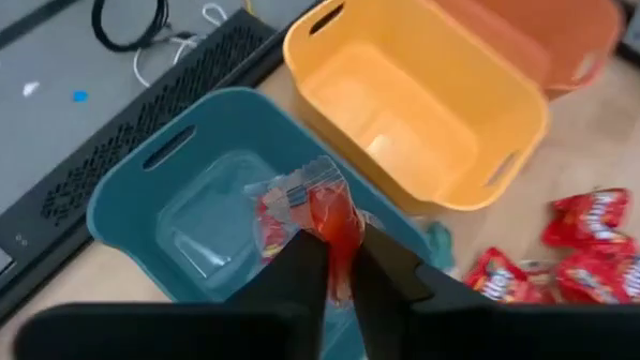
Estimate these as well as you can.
the red sweet at x=325, y=215 is the destination; in depth from the camera, the teal bin at x=136, y=206 goes closer
From the camera's view, relative to the red sweet at x=325, y=215, the teal bin at x=136, y=206 is on the left.
